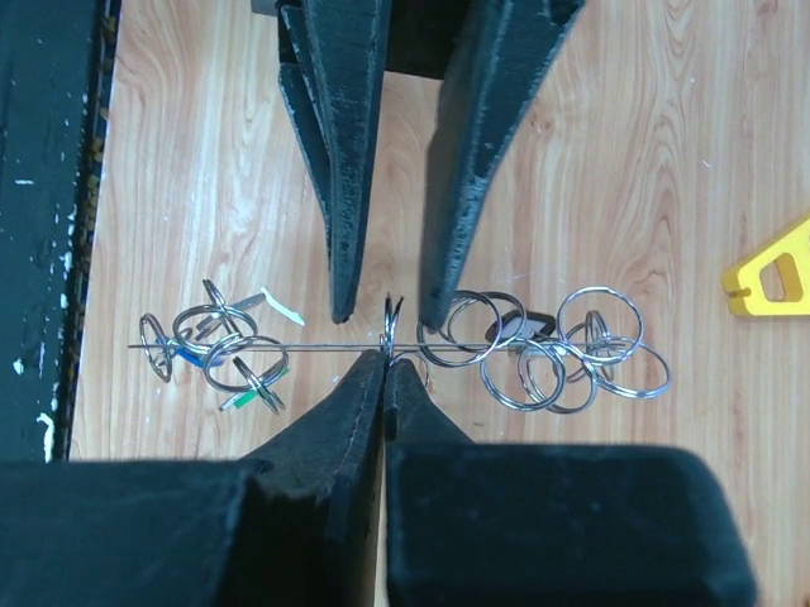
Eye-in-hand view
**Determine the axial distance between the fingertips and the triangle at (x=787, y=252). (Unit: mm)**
200 mm along the approach axis.

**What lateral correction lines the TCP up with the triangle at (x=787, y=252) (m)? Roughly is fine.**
Roughly 0.28 m to the right.

